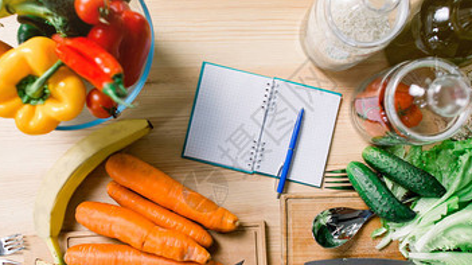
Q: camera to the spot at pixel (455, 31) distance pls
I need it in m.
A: Its depth is about 0.595 m.
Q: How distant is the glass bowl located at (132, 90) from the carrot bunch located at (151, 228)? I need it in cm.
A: Just about 16.8 cm.
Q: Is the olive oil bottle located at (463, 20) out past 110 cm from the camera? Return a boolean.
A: false
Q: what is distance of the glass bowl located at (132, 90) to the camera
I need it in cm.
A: Its depth is about 60.9 cm.
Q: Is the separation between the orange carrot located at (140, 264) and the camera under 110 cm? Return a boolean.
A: true
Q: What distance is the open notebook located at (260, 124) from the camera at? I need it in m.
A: Close to 0.689 m.
